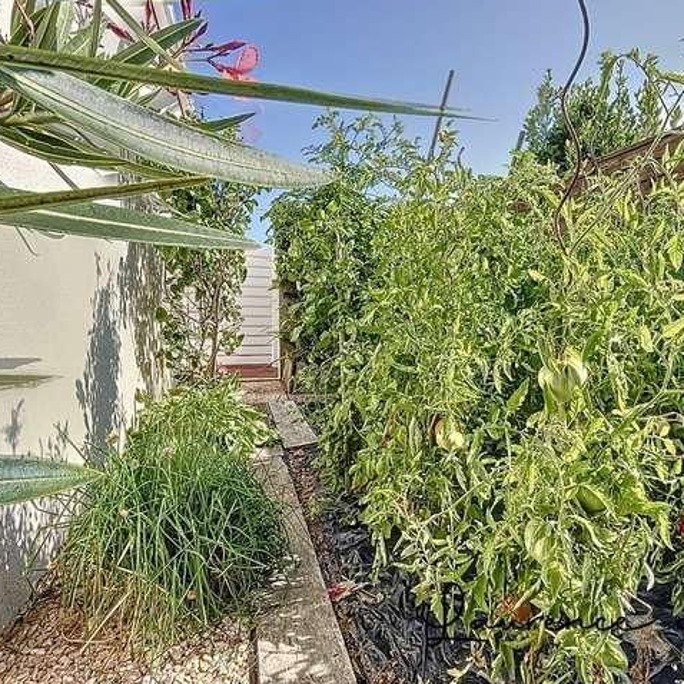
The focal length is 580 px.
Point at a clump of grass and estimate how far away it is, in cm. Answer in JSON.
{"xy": [175, 527], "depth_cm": 129.4}
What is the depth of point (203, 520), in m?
1.339
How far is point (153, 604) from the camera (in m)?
1.227
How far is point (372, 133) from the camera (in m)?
1.927
